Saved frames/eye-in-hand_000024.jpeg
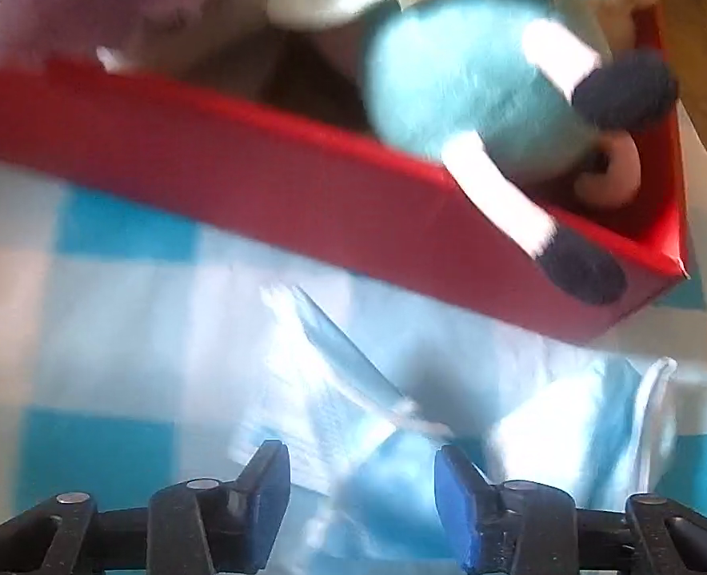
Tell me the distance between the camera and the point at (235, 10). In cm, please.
17.2 cm

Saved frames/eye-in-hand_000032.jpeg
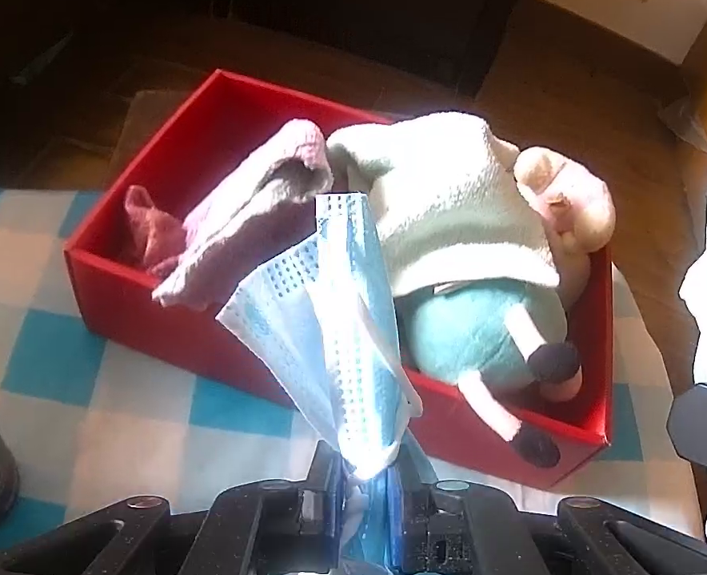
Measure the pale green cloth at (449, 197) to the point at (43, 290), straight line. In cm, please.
24.0 cm

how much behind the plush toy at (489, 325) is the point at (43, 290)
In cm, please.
7.4 cm

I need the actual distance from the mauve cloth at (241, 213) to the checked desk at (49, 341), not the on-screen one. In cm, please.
15.3 cm

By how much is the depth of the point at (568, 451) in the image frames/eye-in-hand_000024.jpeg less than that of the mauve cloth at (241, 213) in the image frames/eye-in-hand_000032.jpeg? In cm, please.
6.8 cm

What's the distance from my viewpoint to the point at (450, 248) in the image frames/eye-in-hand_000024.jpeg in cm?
18.2 cm

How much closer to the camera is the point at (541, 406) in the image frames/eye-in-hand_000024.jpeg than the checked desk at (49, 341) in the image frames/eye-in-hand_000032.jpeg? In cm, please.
11.4 cm

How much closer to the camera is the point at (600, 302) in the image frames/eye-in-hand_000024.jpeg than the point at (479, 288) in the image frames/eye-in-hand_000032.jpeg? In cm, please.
12.3 cm

